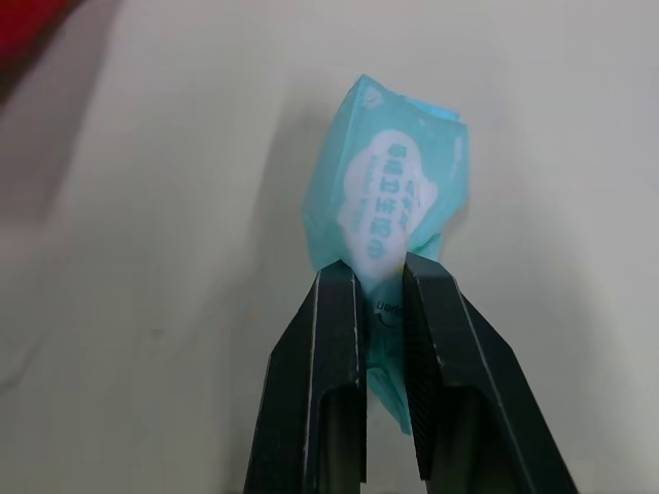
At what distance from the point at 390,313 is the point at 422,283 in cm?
1.3

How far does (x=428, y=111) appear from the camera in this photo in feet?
0.379

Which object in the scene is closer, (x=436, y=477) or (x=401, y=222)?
(x=436, y=477)

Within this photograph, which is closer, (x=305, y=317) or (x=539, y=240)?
(x=305, y=317)

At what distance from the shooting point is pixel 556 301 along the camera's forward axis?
0.129 m

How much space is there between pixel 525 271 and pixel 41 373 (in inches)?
5.97

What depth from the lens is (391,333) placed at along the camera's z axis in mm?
83

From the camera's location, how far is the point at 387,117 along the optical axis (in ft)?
0.326

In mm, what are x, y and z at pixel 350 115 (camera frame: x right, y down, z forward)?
(5, -32, 99)

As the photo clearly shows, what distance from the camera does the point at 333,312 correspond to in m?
0.070

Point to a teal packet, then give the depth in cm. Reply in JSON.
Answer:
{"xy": [397, 197], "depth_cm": 9.2}

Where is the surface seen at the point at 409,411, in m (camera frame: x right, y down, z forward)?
(0.015, 0.032, 0.076)

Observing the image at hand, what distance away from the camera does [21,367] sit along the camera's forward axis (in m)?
0.114

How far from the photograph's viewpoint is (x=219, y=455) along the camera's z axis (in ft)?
0.344

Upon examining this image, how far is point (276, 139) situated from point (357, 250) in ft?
0.287

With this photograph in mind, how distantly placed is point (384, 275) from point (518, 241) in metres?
0.075

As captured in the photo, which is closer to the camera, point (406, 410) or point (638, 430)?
point (406, 410)

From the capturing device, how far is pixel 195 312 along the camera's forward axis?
0.123m
